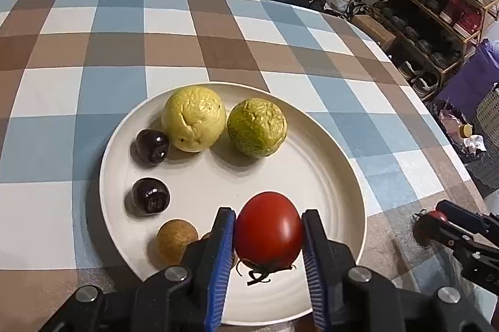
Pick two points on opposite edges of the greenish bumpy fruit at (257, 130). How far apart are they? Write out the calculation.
Physical size ~ 4.6 cm
Opposite edges: (257, 98), (257, 157)
Size in pixels = 157 - 98 = 59 px
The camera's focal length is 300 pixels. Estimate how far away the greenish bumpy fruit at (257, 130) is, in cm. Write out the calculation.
Depth = focal length * physical size / size in pixels = 300 * 4.6 / 59 = 23.4 cm
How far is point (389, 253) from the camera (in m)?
0.243
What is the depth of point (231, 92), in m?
0.266
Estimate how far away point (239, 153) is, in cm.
24.9
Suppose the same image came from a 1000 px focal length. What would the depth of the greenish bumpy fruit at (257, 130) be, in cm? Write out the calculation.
Depth = focal length * physical size / size in pixels = 1000 * 4.6 / 59 = 78.0 cm
